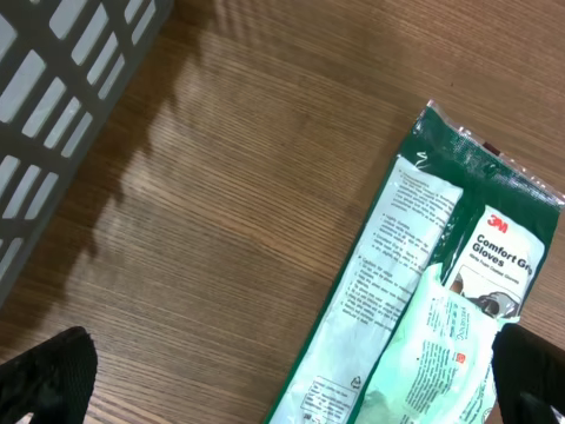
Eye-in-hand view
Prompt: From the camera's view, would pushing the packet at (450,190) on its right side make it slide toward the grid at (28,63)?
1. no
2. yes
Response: 2

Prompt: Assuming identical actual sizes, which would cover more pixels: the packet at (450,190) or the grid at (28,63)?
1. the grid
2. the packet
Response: 1

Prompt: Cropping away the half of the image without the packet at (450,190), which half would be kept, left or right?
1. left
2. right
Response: 2

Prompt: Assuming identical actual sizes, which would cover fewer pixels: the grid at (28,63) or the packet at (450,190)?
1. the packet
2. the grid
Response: 1

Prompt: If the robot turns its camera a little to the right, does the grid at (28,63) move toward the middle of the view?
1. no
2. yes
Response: 1

